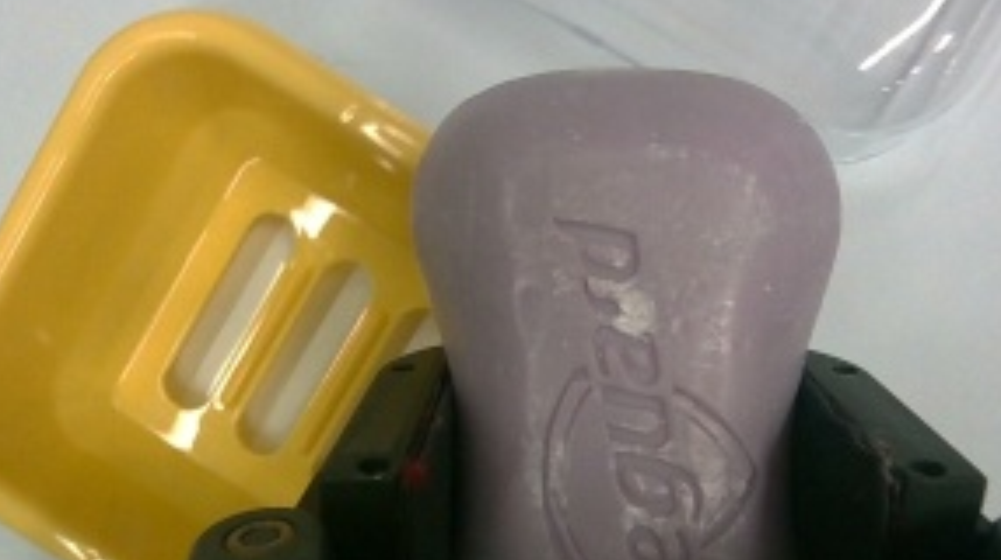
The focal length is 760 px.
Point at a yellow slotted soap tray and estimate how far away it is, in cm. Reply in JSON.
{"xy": [194, 302], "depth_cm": 14.8}
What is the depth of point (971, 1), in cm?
14.6
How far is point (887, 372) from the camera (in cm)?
15.2
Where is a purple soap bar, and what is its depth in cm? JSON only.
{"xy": [624, 211], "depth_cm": 8.0}
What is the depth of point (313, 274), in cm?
14.7
